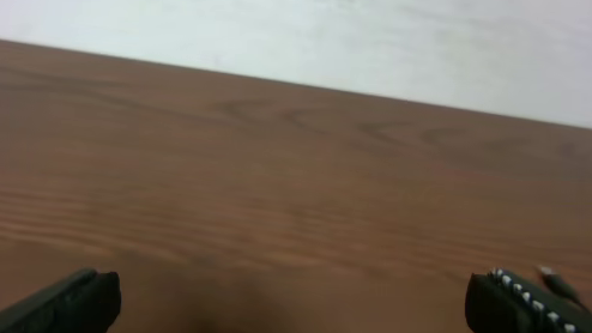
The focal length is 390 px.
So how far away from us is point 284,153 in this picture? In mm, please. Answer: About 472 mm
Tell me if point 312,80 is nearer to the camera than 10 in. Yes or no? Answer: No
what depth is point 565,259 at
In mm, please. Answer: About 426 mm
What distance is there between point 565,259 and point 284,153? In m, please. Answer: About 0.33 m
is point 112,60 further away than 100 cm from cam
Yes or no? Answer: No
